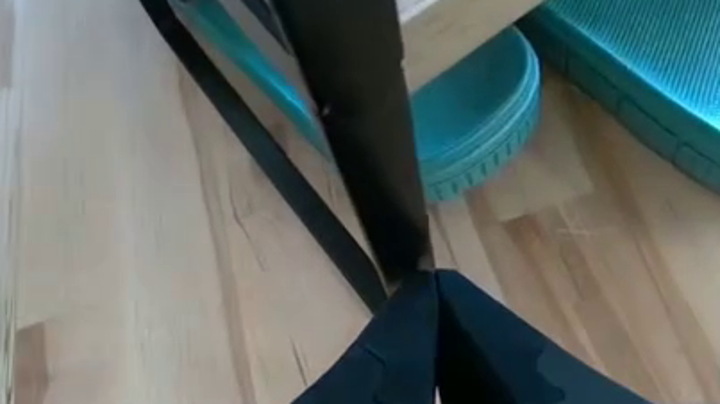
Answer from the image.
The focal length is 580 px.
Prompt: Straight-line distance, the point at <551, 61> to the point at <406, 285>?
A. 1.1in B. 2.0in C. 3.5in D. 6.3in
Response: D.

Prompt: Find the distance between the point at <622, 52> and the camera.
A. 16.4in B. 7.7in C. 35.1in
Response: B.

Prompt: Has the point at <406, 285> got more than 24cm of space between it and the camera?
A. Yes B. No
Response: B.

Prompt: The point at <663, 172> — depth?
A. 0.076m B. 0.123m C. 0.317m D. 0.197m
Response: D.

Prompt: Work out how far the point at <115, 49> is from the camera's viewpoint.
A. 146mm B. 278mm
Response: B.

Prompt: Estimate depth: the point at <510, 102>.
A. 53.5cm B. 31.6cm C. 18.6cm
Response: C.

